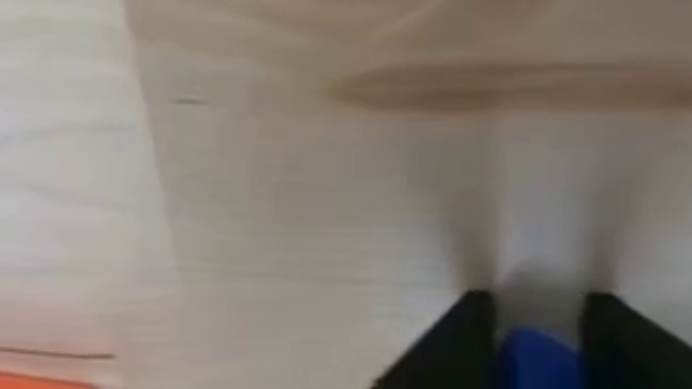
**Question:** the depth at the purple block at column 531, row 379 (cm)? Just the number.
**Answer:** 9.4

**Question:** Checking: how far is pixel column 14, row 235 from my camera right now (cm)? Just the number.
**Answer:** 11.2

**Question:** quick q: pixel column 483, row 133 under 4.2 centimeters from the cam? (Y/N)
**Answer:** N.

